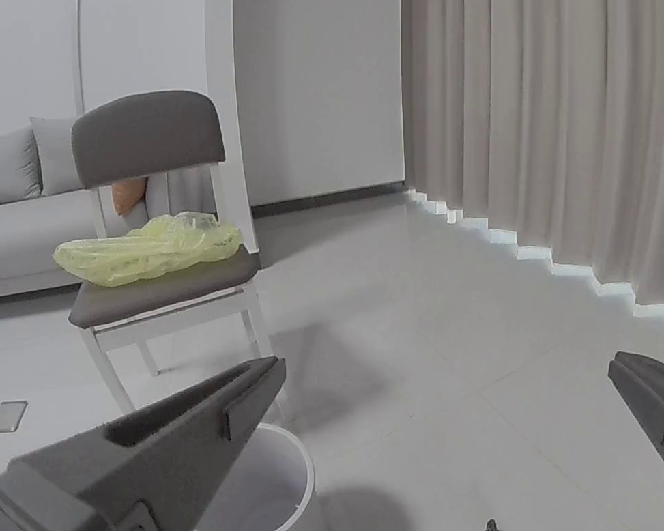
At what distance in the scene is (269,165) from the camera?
2222 millimetres

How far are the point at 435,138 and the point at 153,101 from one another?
160.0 centimetres

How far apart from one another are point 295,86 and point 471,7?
116.4cm

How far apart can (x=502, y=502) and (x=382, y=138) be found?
219.3 cm

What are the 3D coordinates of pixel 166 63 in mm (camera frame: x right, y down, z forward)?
(-978, -1028, 1748)

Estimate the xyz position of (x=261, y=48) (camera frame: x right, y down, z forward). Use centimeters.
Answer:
(-49.0, -125.4, 191.6)

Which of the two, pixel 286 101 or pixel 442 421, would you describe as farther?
pixel 286 101

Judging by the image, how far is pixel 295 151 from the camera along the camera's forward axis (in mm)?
2220

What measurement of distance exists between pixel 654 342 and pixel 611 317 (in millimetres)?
177

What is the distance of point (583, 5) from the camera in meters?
0.789

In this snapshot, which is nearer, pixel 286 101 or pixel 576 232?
pixel 576 232

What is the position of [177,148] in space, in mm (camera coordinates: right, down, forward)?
(-417, -283, 900)

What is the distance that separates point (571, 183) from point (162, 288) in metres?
1.322

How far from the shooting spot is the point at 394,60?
83.47 inches

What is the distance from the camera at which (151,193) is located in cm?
141.8

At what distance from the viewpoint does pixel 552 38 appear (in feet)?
3.284

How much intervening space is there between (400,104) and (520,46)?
1.139 metres

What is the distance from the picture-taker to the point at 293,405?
97.1 cm

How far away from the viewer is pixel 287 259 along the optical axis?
1.770 m

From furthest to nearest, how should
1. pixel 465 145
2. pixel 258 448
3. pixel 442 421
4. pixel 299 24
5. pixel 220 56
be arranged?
pixel 299 24 → pixel 465 145 → pixel 220 56 → pixel 442 421 → pixel 258 448

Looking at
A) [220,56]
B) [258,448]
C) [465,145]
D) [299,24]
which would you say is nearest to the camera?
[258,448]

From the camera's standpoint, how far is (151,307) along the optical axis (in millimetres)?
666

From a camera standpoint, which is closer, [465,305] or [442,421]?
[442,421]
